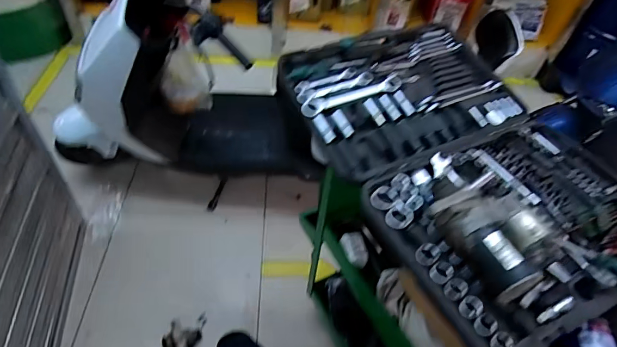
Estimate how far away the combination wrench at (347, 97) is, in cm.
84.1
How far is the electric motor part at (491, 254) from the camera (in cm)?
59.0
